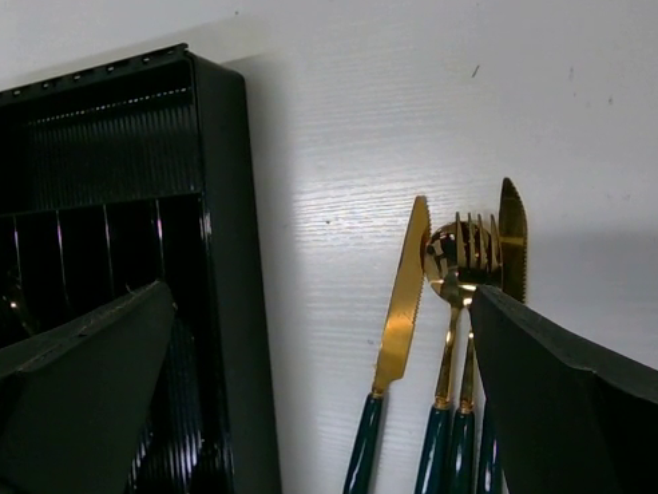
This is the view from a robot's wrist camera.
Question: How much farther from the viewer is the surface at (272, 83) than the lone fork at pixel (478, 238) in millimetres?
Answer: approximately 51mm

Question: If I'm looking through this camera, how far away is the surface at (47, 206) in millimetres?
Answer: approximately 393mm

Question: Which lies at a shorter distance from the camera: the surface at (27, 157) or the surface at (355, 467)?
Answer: the surface at (355, 467)

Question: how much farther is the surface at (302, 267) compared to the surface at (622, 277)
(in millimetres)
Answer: approximately 68mm

